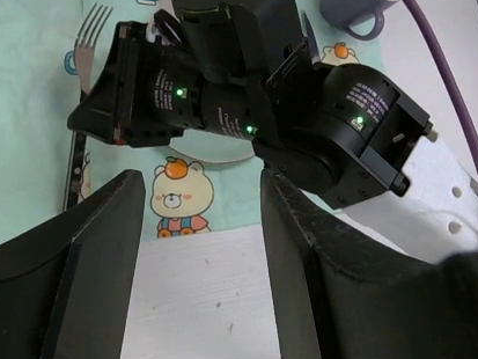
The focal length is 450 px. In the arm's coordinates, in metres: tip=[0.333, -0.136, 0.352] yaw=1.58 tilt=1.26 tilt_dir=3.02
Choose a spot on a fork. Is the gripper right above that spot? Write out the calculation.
Fork: pixel (100, 14)
Where the gripper would land: (82, 251)
Offset right in the image ≈ -0.006 m (measured in the arm's xy plane; from this camera angle, the point appears right of the landing spot)
Offset up in the image ≈ 0.260 m
Image right, in the arm's axes = (cos(yaw), sin(yaw)) = (cos(1.58), sin(1.58)) = (-0.009, 1.000)
Image up, in the arm's axes = (-sin(yaw), cos(yaw)) = (-1.000, -0.009)
Move = offset right * image right + offset up * image up = -0.006 * (-0.009, 1.000) + 0.260 * (-1.000, -0.009) = (-0.260, -0.008) m
Target = tip + move = (0.333, -0.136) + (-0.260, -0.008) = (0.073, -0.144) m
Length of the move = sqrt((-0.260)^2 + (-0.008)^2) = 0.260 m
Lined up (within 0.02 m)? 0.260 >= 0.02, so no
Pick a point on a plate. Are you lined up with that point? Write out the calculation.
Plate: pixel (199, 145)
Where the gripper would land: (82, 251)
Offset right in the image ≈ 0.118 m
Offset up in the image ≈ 0.119 m
Image right, in the arm's axes = (cos(yaw), sin(yaw)) = (cos(1.58), sin(1.58)) = (-0.009, 1.000)
Image up, in the arm's axes = (-sin(yaw), cos(yaw)) = (-1.000, -0.009)
Move = offset right * image right + offset up * image up = 0.118 * (-0.009, 1.000) + 0.119 * (-1.000, -0.009) = (-0.120, 0.117) m
Target = tip + move = (0.333, -0.136) + (-0.120, 0.117) = (0.213, -0.019) m
Length of the move = sqrt((-0.120)^2 + 0.117^2) = 0.168 m
Lined up (within 0.02 m)? 0.168 >= 0.02, so no
